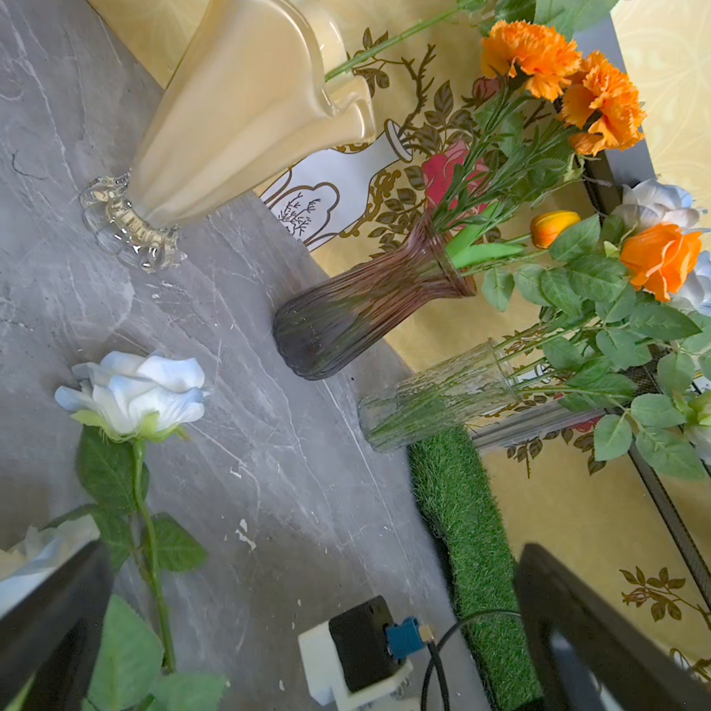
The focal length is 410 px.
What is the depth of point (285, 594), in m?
0.347
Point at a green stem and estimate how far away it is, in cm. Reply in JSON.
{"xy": [137, 444], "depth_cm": 29.0}
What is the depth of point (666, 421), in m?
0.437
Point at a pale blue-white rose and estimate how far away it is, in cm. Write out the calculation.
Pixel: (141, 395)
Edges: (129, 354), (129, 437)
Span in pixels = 437 - 354 = 83 px
True span ~ 5.3 cm
Depth = focal length * true span / span in pixels = 410 * 5.3 / 83 = 26.2 cm
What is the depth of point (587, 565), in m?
0.731
